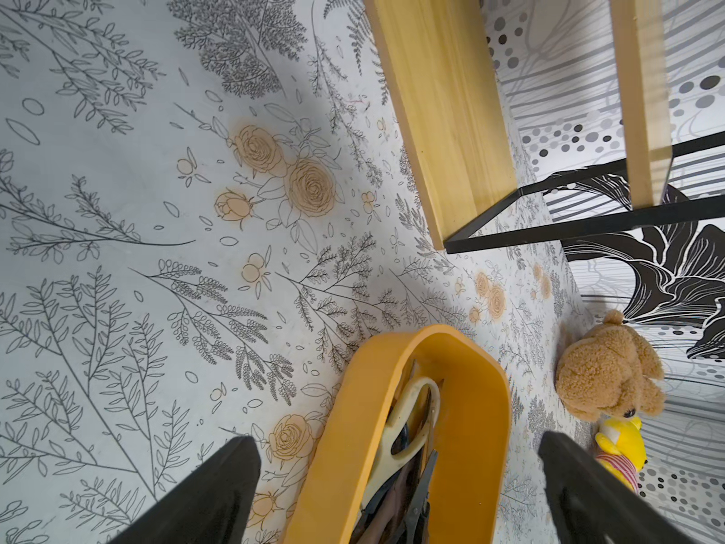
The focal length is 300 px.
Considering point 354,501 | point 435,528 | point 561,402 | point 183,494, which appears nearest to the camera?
point 183,494

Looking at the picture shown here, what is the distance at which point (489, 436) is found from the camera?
268 millimetres

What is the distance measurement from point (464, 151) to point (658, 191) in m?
0.187

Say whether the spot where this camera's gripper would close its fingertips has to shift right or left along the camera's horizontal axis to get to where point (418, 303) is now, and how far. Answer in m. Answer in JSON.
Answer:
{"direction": "right", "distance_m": 0.045}

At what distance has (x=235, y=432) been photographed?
188 millimetres

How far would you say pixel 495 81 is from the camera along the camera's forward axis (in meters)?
0.381

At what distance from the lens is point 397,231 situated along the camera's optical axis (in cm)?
27.7

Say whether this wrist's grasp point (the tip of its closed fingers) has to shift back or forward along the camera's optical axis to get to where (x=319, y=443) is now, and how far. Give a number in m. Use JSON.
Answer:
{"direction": "forward", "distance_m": 0.117}

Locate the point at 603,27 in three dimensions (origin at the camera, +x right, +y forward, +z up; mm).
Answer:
(290, 341, 275)

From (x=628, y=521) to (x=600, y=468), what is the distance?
1.5cm

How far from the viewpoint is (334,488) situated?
17.5 cm

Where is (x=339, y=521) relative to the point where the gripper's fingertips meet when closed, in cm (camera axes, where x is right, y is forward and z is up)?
(-2.1, 6.3, -6.8)

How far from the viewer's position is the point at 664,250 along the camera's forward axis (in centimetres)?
47.7

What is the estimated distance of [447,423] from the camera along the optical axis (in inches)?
11.63

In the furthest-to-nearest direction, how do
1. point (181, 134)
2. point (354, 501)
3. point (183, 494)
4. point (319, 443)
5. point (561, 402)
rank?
1. point (561, 402)
2. point (319, 443)
3. point (181, 134)
4. point (354, 501)
5. point (183, 494)

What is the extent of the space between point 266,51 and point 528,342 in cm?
45.3

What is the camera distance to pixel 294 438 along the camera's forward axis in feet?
0.686

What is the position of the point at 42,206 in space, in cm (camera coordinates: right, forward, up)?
(-13.5, 14.6, 2.6)

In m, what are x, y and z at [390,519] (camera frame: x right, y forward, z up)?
(0.022, 0.229, -0.175)

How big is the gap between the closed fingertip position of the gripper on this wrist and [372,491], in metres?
0.150

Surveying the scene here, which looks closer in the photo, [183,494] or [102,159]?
[183,494]

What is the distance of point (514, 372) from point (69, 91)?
18.78 inches

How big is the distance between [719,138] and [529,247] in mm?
228

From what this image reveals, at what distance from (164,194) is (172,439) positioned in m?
0.119

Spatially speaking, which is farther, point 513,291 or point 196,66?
point 513,291

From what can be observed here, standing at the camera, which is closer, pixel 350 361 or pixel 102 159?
pixel 102 159

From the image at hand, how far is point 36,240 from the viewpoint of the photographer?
0.144 metres
